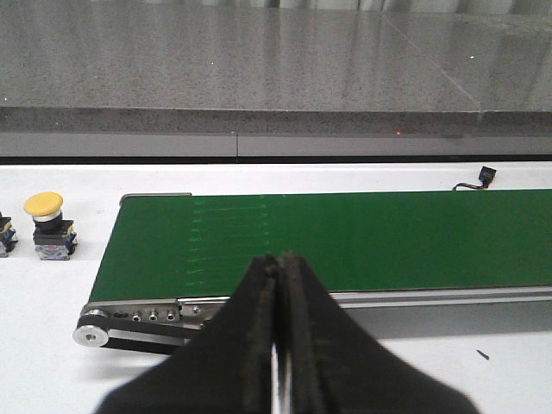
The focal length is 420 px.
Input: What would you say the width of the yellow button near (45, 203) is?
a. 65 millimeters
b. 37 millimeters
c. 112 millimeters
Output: b.
